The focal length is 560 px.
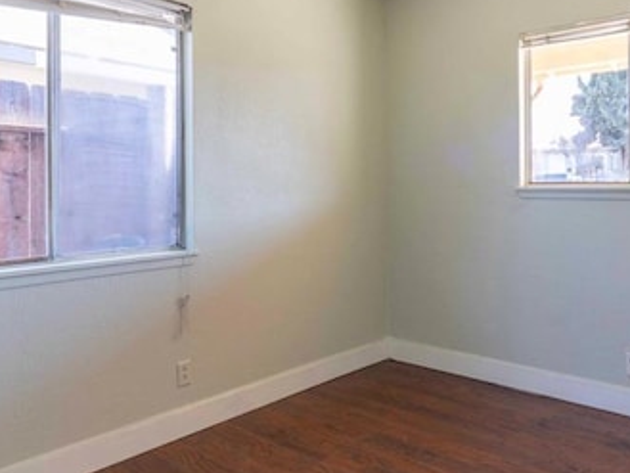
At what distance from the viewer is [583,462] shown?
244 cm

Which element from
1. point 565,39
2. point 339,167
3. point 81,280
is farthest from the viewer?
point 339,167

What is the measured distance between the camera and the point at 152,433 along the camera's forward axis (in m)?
2.69

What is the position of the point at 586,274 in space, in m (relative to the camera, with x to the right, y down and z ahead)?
(1.47, 0.20, 2.97)

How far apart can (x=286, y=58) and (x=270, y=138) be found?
0.48 meters

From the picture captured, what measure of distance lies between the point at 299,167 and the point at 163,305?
3.66 feet

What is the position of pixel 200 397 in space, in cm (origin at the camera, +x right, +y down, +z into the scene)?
(-55, 78, 288)

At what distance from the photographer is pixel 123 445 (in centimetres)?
260

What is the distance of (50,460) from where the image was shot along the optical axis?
2388 millimetres

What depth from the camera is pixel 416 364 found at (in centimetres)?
378

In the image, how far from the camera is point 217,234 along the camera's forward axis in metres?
2.91

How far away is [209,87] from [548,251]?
2054 millimetres

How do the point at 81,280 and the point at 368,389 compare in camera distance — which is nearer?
the point at 81,280

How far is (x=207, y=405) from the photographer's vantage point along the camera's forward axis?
9.52 ft

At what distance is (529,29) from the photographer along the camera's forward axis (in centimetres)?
306

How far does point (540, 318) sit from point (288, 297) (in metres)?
1.45

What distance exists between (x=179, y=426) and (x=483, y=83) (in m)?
2.52

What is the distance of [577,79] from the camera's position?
2.98 meters

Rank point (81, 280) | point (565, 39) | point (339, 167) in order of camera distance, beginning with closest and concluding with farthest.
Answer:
point (81, 280) < point (565, 39) < point (339, 167)

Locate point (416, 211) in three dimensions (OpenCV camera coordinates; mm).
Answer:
(690, -179, 3726)

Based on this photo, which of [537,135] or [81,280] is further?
[537,135]

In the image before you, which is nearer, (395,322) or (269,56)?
(269,56)

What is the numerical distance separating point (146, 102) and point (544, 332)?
246 centimetres
